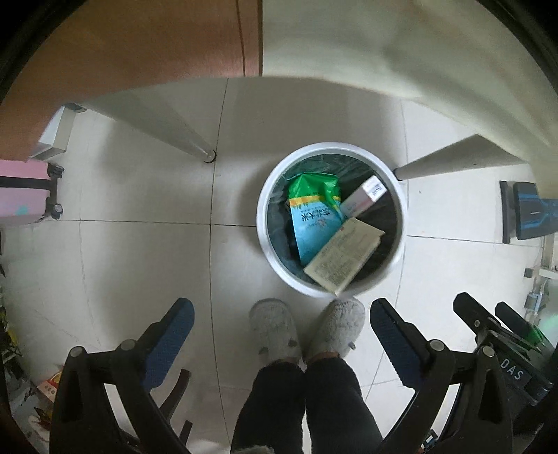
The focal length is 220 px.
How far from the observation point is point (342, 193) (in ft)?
1.343

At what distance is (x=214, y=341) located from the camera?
0.617 metres

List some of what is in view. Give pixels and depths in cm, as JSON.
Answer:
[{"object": "bin", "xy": [264, 223], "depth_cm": 35.7}, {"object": "bag", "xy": [315, 217], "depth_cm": 39.6}]

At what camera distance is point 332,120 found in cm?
57.8

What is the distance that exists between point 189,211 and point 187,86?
1.500 ft

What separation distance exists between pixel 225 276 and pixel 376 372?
66.7 cm

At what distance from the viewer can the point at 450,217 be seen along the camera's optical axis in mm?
611

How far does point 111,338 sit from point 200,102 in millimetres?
964

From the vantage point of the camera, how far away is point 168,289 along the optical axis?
0.601m

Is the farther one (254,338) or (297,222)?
(254,338)

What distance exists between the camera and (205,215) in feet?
1.938

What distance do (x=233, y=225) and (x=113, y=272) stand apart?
0.497m

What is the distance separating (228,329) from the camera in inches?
24.21

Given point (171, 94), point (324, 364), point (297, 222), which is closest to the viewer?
point (297, 222)

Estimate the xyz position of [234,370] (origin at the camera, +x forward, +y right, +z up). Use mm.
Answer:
(628, -161, -457)

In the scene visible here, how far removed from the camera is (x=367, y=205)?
343mm

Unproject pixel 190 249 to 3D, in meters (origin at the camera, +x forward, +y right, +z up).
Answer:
(0.595, -0.268, -0.033)
